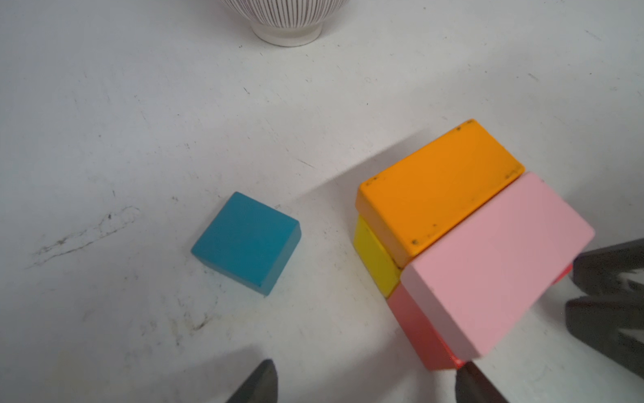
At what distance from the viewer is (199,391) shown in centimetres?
10.0

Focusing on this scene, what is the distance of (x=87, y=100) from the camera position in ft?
0.557

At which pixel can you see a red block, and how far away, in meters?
(418,331), 0.093 meters

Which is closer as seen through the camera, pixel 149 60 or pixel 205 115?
pixel 205 115

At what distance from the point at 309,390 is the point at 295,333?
0.019 m

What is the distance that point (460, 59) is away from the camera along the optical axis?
19.4cm

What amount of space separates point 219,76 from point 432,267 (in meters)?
0.165

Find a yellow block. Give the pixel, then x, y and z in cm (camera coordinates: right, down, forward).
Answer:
(374, 258), at (2.2, 2.1, 10.4)

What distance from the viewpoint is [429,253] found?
76 mm

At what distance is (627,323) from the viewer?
0.073 metres

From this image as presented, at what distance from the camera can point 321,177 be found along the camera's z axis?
144mm

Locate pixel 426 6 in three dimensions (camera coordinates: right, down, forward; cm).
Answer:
(9.0, -15.2, 22.7)

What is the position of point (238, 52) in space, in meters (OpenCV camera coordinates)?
(-0.051, -0.089, 0.192)

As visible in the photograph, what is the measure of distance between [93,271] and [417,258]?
0.419ft

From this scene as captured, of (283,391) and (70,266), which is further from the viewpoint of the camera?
(70,266)

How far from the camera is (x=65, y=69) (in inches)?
7.15

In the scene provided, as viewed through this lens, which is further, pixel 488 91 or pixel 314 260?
pixel 488 91

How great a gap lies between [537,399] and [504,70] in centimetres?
19.6

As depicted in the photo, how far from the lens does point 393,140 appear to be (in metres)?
0.156
